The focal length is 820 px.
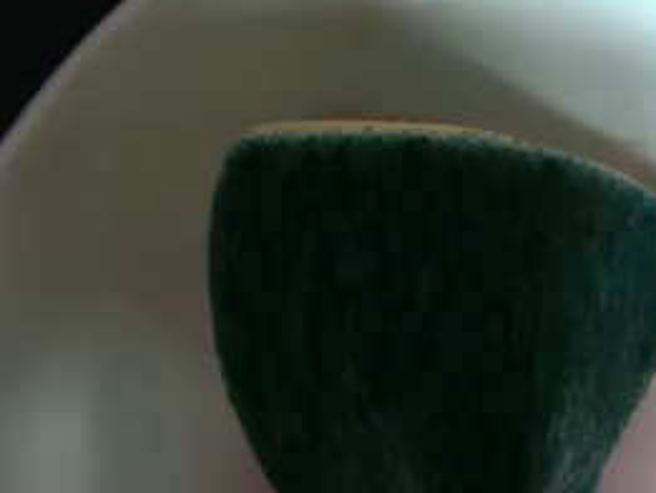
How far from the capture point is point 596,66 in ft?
0.328

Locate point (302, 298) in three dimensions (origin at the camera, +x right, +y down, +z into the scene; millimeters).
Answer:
(-2, 6, 92)

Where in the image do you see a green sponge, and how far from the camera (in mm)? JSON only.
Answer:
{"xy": [446, 348], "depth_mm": 81}

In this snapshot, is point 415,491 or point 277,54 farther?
point 277,54

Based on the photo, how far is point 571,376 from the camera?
3.12 inches

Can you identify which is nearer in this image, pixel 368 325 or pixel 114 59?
pixel 368 325

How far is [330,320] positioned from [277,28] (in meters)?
0.039

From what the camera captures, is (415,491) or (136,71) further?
(136,71)

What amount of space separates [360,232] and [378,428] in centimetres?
2.1

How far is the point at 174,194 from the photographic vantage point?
0.111 metres

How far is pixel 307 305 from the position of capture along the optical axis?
0.299 ft

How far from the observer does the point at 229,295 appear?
0.099 m

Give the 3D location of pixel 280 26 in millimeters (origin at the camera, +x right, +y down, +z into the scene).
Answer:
(-5, -27, 105)

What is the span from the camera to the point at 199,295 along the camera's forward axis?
0.112 meters

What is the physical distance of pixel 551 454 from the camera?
0.078 meters

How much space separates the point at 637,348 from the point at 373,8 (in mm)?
53

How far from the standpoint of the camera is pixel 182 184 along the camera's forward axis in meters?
0.110
